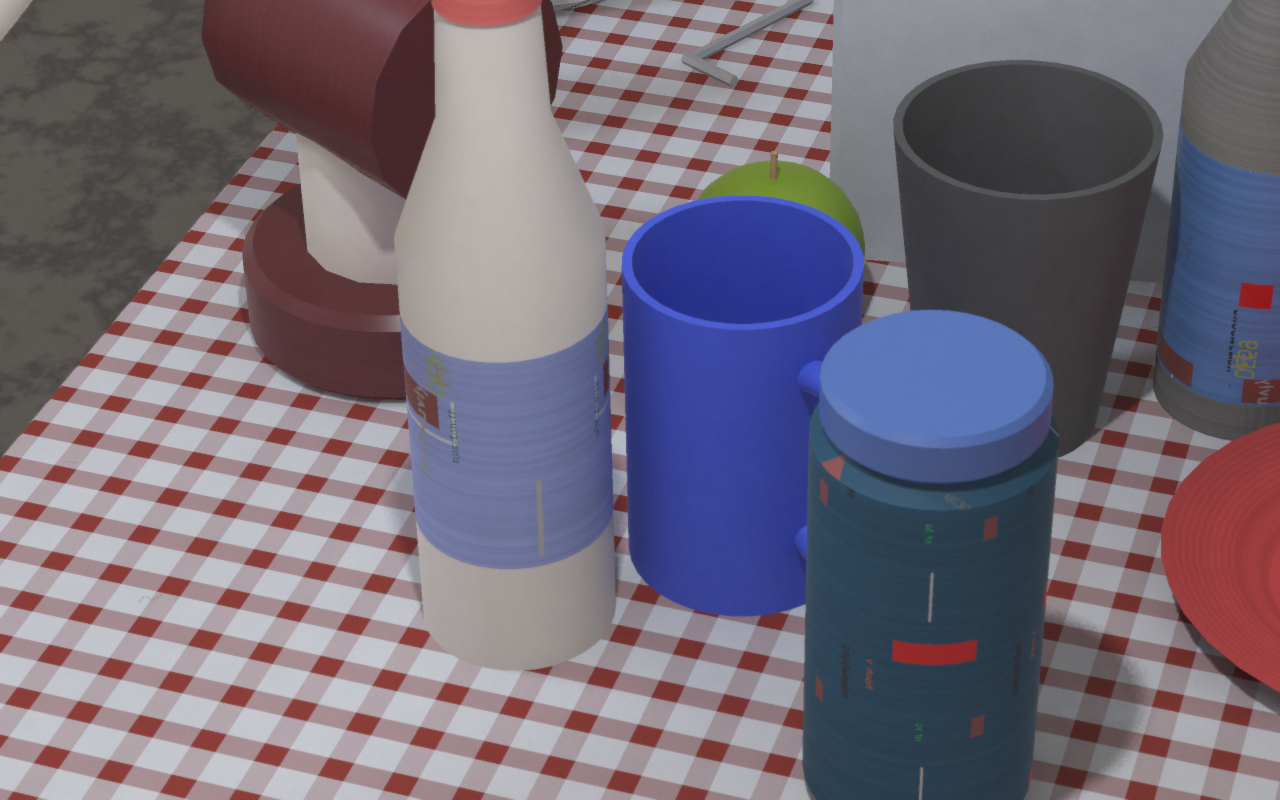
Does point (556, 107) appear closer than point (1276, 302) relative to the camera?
No

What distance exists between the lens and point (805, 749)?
0.855m

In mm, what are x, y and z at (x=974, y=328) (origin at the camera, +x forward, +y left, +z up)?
(799, -89, 19)

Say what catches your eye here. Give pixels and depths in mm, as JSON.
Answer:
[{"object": "cup", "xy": [1029, 240], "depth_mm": 923}, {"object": "hex key", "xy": [735, 37], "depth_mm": 1212}]

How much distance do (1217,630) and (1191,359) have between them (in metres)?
0.122

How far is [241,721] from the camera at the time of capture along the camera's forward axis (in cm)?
89.4

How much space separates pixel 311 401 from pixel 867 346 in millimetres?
288

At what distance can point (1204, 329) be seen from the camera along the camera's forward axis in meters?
0.977

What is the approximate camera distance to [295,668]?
0.913 m

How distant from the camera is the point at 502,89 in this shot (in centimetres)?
80.7

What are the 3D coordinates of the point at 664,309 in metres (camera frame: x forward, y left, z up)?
(0.874, -0.007, 0.026)

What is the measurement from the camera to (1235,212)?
3.106 ft

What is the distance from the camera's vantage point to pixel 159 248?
108.80 inches

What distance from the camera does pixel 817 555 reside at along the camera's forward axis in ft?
2.640

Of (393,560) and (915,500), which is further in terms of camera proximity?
(393,560)

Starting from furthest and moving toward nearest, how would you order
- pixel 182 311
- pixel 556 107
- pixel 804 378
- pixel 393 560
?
pixel 556 107 > pixel 182 311 > pixel 393 560 > pixel 804 378

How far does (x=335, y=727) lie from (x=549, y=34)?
0.803 ft

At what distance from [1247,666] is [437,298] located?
26.3 cm
